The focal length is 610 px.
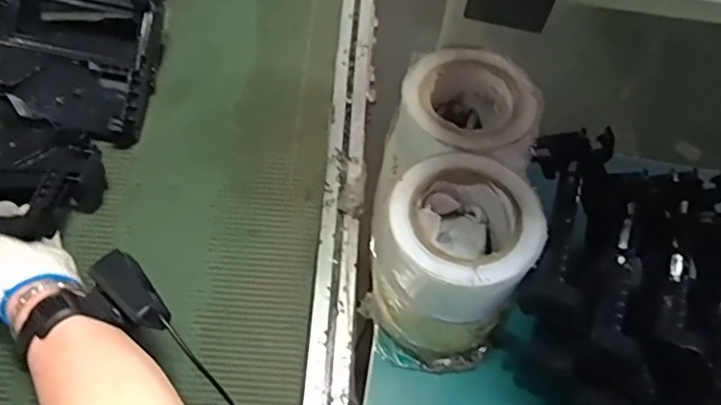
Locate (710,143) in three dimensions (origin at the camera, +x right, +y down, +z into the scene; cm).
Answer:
(99.0, -16.3, 175.5)

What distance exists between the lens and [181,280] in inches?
23.40

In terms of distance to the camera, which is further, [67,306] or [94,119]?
[94,119]

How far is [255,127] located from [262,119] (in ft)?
0.05

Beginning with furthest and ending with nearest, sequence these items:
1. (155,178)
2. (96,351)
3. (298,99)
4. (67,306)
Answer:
(298,99), (155,178), (67,306), (96,351)

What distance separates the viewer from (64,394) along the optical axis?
0.37m

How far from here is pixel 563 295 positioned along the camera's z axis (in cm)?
43.0

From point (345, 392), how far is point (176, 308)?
181mm

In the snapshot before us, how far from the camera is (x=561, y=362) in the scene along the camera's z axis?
483 mm

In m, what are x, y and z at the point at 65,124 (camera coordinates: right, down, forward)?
(-0.319, -0.084, 0.655)

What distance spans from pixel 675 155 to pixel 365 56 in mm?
1409

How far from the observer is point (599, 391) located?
45.8 centimetres

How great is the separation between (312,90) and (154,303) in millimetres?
371

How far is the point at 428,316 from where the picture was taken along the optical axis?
48.3 cm

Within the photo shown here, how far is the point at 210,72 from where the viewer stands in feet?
2.39

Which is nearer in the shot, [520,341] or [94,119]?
[520,341]

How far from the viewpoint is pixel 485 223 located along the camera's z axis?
1.659 feet

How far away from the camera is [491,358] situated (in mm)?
560

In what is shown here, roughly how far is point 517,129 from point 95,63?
43.7 cm

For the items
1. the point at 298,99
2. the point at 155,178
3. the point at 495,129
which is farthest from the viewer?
the point at 298,99

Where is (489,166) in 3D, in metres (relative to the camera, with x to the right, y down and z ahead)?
(0.101, -0.028, 0.482)

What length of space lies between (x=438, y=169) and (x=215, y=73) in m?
0.37

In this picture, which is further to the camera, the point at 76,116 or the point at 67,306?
the point at 76,116
